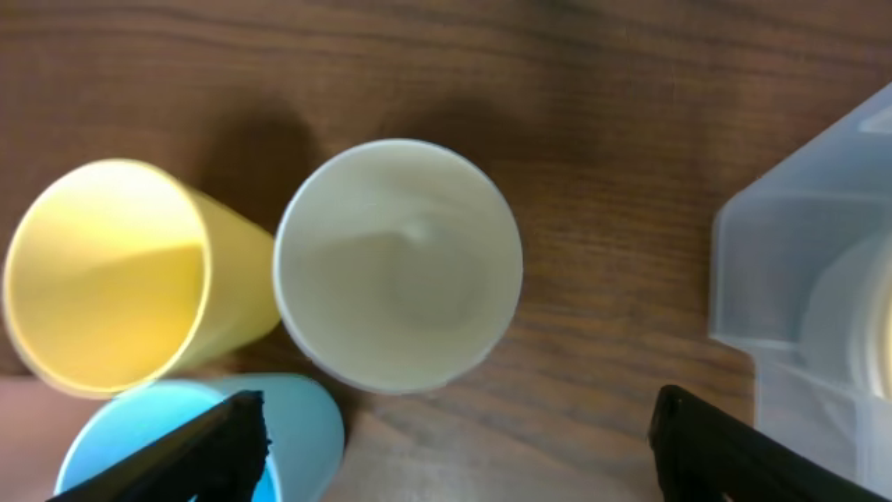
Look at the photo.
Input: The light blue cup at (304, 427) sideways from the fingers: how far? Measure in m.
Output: Left 0.053 m.
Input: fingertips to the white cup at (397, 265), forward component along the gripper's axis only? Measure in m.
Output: Approximately 0.128 m.
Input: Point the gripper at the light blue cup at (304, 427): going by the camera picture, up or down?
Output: Down.
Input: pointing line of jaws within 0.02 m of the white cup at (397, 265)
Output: Nope.
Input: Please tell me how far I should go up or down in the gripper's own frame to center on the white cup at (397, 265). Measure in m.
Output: Down 0.033 m.
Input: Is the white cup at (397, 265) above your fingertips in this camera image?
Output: Yep.
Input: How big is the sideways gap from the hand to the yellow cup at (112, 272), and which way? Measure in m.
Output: Left 0.138 m.
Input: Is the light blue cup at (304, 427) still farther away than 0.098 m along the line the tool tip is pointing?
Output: Nope.
